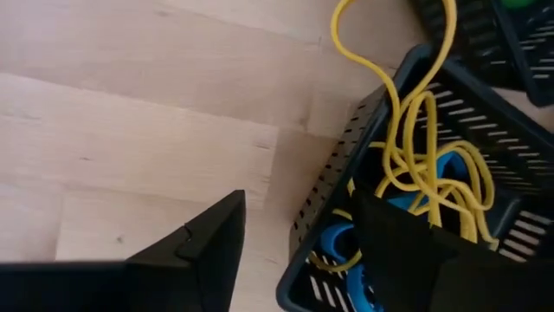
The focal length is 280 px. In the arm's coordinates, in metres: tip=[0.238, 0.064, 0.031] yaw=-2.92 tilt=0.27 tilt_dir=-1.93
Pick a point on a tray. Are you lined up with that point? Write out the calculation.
Tray: pixel (333, 195)
Where the gripper would land: (282, 177)
Offset right in the picture: about 0.012 m
Offset up in the picture: about 0.002 m
Picture right, in the arm's axes = (cos(yaw), sin(yaw)) = (cos(-2.92), sin(-2.92)) = (-0.976, -0.220)
Picture up, in the arm's axes = (-sin(yaw), cos(yaw)) = (0.220, -0.976)
Move = offset right * picture right + offset up * picture up = 0.012 * (-0.976, -0.220) + 0.002 * (0.220, -0.976) = (-0.011, -0.005) m
Goal = tip + move = (0.238, 0.064) + (-0.011, -0.005) = (0.227, 0.059) m
Distance to move = sqrt((-0.011)^2 + (-0.005)^2) = 0.012 m
Lined up (within 0.02 m)? 0.012 < 0.02, so yes
